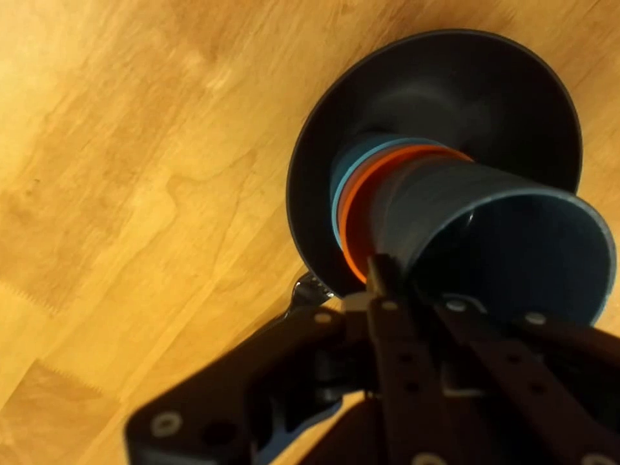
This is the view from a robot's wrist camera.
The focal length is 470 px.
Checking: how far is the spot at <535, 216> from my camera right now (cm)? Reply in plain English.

From where the picture was taken, the spot at <535, 216> is about 19.3 centimetres away.

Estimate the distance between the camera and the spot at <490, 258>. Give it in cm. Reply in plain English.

The depth of the spot at <490, 258> is 21.7 centimetres.

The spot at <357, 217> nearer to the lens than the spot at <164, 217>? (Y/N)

Y

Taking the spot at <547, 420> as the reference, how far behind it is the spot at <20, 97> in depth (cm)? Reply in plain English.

The additional distance from the camera to the spot at <20, 97>, beyond the spot at <547, 420>, is 20.9 centimetres.

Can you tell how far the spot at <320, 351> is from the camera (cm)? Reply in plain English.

By my estimate, the spot at <320, 351> is 11.5 centimetres from the camera.

